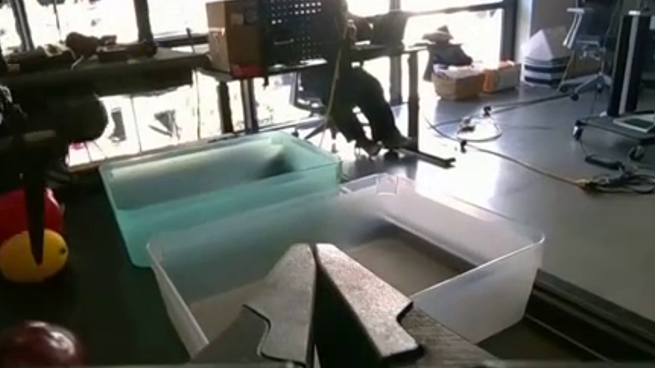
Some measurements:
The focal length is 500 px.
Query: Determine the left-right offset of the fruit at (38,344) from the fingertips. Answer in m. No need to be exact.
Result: Left 0.15 meters.
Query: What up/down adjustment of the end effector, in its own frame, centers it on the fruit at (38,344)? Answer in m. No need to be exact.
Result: Down 0.14 meters.
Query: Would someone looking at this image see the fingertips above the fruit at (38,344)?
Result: Yes.
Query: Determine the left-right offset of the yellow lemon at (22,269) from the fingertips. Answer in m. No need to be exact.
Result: Left 0.25 meters.
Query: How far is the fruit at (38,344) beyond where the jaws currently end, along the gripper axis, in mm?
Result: 143 millimeters.
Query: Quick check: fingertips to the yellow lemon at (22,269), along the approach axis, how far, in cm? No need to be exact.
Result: 31 centimeters.
